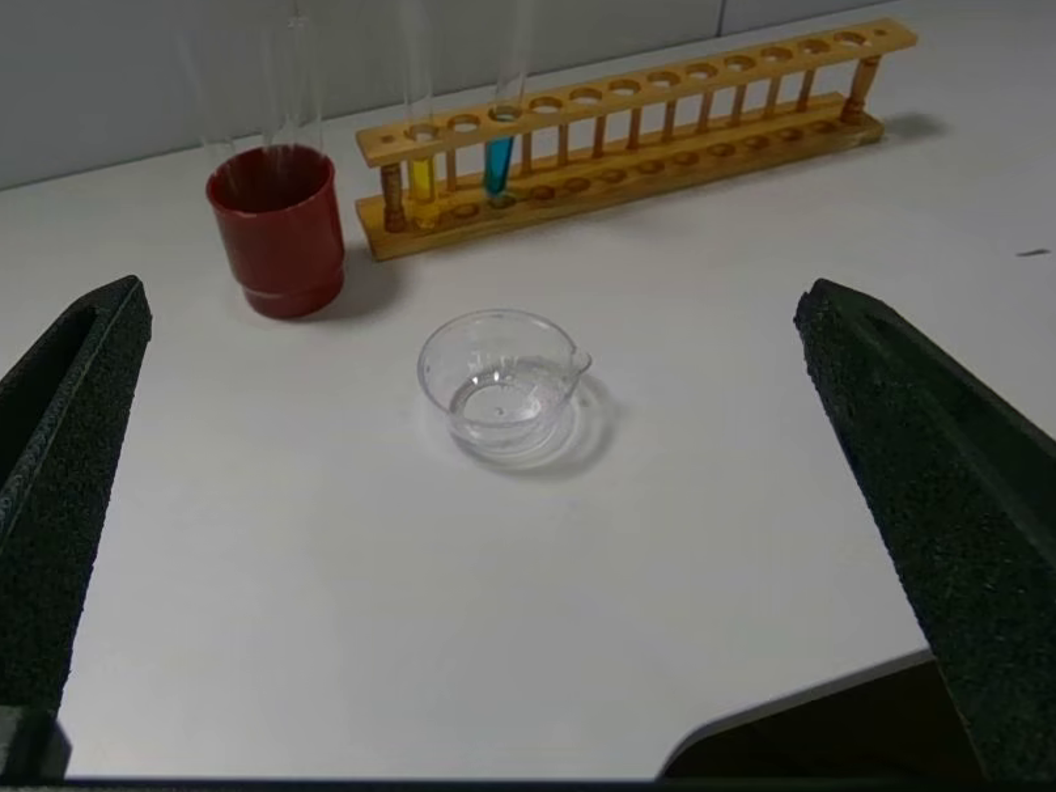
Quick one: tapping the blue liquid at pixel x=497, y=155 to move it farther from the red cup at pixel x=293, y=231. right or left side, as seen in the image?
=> Left.
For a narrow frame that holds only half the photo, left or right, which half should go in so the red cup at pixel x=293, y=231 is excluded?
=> Right.
